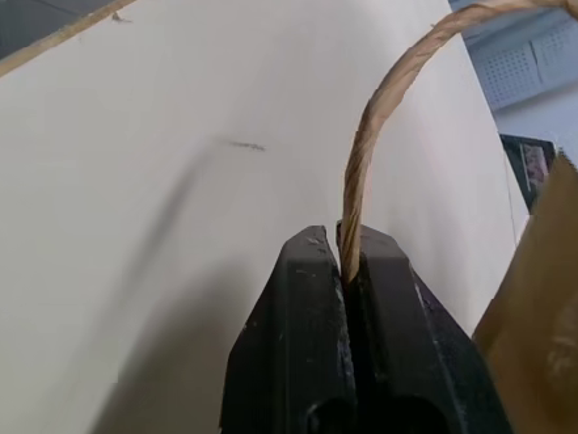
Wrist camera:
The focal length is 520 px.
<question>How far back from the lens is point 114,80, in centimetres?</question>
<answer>Approx. 10.1 centimetres</answer>
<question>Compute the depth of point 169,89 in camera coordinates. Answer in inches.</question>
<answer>Approx. 4.5 inches</answer>
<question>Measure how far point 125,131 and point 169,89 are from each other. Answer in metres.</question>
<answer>Approx. 0.019 metres</answer>
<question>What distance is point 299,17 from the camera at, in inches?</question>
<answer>Approx. 7.5 inches</answer>
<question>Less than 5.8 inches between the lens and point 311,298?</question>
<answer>Yes</answer>
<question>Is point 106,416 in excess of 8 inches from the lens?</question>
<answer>No</answer>
